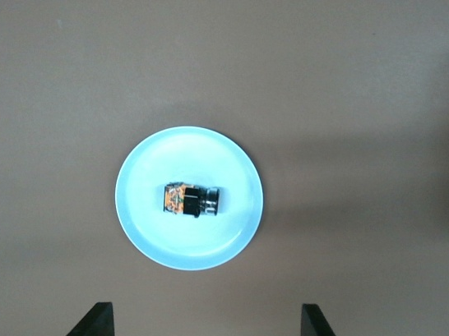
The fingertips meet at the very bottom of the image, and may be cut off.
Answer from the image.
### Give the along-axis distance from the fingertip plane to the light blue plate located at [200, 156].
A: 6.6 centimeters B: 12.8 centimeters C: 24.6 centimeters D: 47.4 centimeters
C

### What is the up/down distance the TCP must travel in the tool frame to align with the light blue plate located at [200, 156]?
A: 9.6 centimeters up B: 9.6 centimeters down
A

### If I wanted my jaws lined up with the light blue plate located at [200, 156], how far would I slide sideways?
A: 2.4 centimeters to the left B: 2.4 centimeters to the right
A

